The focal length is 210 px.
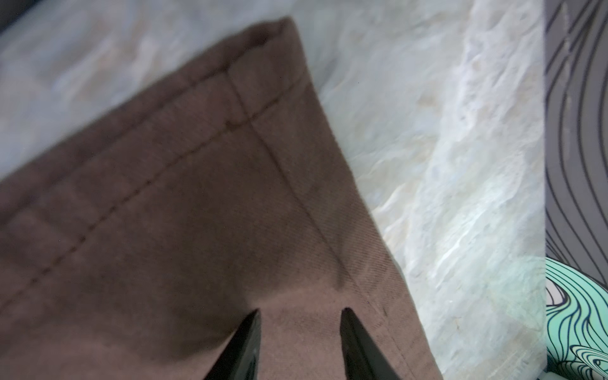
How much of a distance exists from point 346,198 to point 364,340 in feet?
0.17

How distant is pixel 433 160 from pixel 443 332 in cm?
15.9

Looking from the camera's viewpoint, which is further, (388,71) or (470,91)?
(470,91)

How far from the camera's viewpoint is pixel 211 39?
63 millimetres

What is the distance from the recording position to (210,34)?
62 millimetres

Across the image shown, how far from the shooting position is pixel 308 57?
7.6cm

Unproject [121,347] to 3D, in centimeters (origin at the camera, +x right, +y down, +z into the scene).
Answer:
(-6.3, 5.0, 7.5)

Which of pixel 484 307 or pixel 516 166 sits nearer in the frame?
pixel 516 166

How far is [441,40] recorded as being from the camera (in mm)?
99

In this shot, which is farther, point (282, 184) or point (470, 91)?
point (470, 91)

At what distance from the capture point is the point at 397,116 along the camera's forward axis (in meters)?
0.10

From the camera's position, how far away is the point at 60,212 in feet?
0.19

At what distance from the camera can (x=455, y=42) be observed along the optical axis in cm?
10.2

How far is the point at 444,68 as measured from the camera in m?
0.10

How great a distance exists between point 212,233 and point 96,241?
0.03m

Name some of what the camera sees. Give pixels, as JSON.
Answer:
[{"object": "hem", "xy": [256, 49]}]

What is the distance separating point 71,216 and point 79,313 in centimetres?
3.0

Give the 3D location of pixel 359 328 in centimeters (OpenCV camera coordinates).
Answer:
(2.2, 4.6, 7.8)
